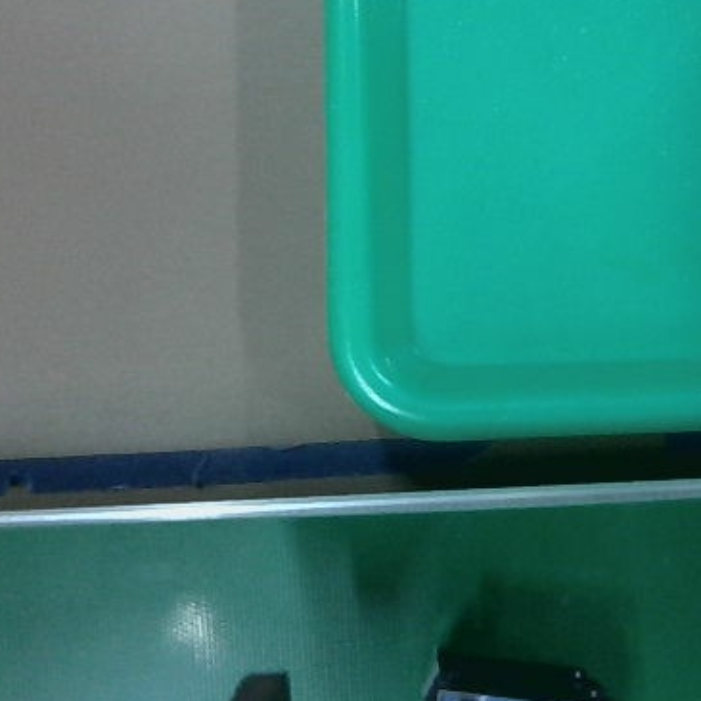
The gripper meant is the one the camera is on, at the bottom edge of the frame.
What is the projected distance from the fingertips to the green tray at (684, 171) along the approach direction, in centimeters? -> around 11.1cm
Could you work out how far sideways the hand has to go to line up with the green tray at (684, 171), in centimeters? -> right 5.1cm
